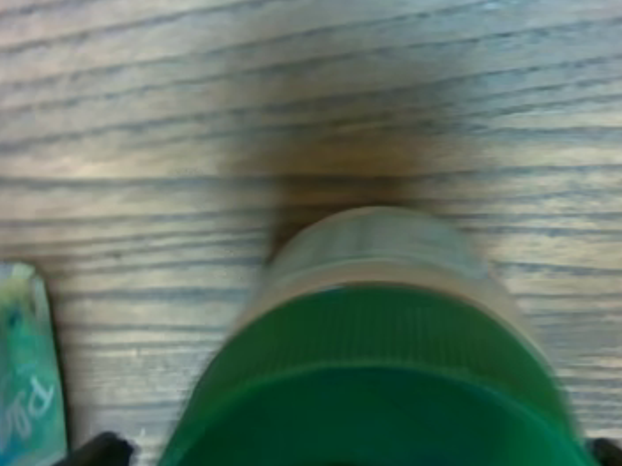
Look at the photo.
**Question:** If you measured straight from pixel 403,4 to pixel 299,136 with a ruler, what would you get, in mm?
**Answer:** 40

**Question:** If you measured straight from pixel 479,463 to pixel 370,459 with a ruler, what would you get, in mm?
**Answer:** 13

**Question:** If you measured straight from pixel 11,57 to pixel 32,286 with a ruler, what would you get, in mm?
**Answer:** 58

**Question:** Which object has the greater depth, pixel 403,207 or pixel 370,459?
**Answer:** pixel 403,207

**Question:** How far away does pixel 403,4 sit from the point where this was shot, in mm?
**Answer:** 134

